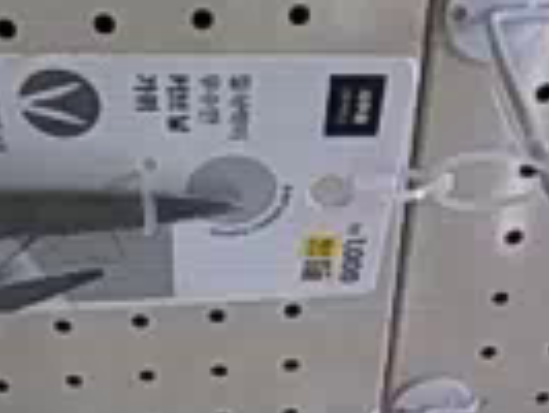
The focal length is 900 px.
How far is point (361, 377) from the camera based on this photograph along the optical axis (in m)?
0.37

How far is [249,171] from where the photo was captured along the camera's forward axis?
20.8 centimetres

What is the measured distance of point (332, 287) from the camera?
0.23 metres

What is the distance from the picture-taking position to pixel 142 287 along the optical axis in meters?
0.23

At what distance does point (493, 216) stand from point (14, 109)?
19.1 centimetres

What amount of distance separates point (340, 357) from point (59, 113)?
0.646 ft

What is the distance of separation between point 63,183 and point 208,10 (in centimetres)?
8.9

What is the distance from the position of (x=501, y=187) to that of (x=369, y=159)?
0.12 m

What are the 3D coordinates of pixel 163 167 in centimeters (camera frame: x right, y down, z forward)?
(-2.5, -0.8, 20.5)

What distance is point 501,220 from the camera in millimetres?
328

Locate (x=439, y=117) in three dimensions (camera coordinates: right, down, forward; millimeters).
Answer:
(54, -28, 300)

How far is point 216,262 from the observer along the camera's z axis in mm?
226

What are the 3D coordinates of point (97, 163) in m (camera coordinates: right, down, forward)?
(-0.040, -0.009, 0.203)

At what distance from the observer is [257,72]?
0.624ft

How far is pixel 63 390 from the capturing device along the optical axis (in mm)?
351

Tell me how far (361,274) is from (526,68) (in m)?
0.10

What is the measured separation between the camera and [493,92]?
11.69 inches
